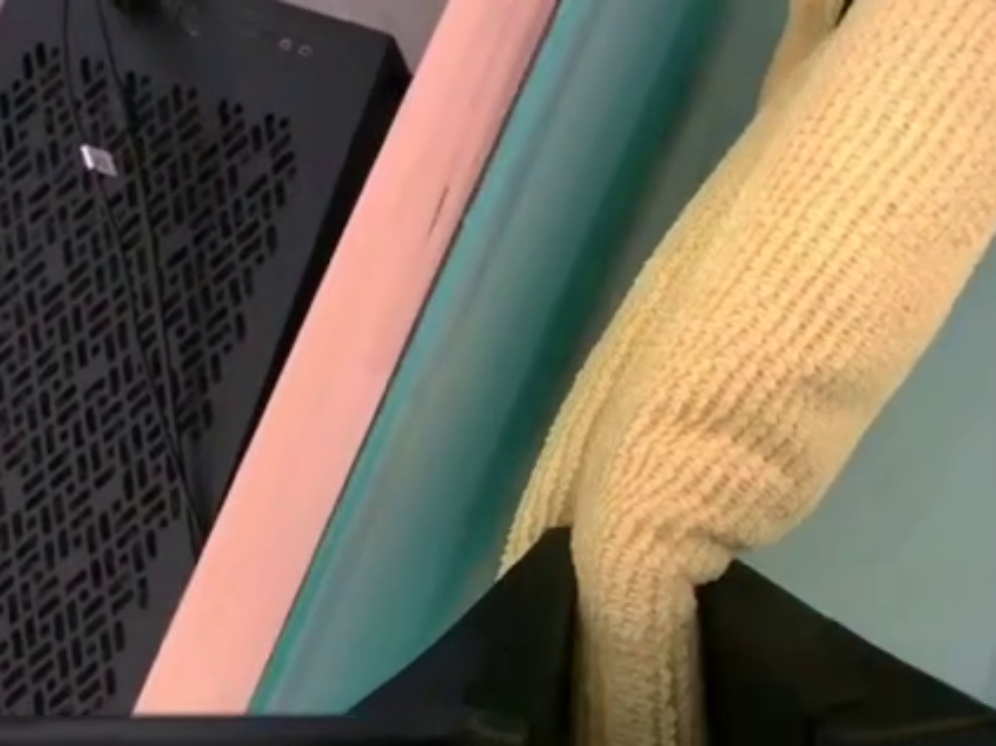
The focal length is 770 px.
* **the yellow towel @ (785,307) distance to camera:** 8.6 centimeters.
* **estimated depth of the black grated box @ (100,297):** 39.5 centimeters.
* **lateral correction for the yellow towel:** 1.7 centimeters to the right.
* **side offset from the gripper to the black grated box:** 24.2 centimeters to the left.
